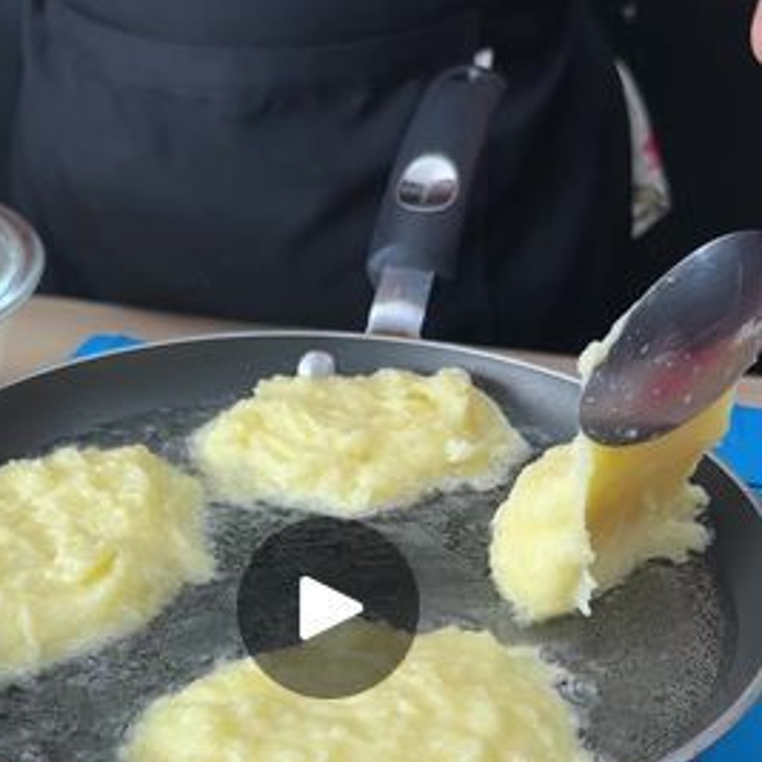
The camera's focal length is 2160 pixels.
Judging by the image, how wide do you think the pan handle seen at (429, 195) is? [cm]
3.0 centimeters

